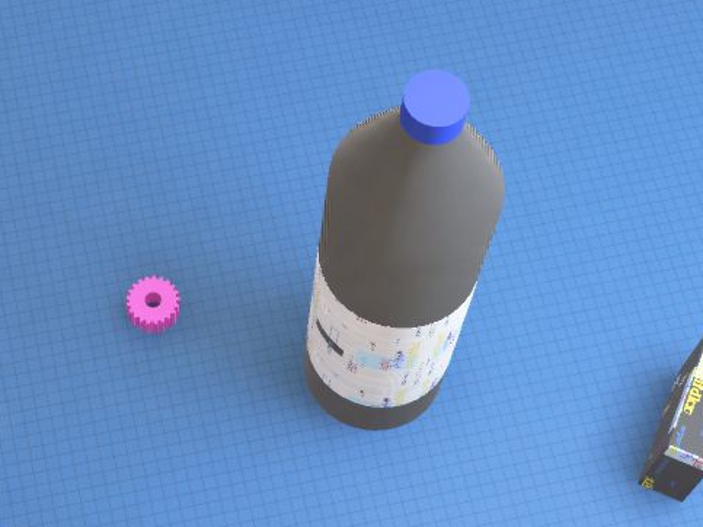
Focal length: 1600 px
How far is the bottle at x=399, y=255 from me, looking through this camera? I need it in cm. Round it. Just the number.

78

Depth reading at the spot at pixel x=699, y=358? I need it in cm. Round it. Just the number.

95

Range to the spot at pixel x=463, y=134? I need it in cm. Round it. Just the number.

75

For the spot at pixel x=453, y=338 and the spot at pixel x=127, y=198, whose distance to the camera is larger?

spot at pixel x=127, y=198

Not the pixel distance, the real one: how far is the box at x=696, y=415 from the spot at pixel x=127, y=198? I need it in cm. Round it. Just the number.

39

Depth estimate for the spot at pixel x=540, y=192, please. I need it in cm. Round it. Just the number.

107

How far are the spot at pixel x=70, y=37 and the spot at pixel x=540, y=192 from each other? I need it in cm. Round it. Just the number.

34

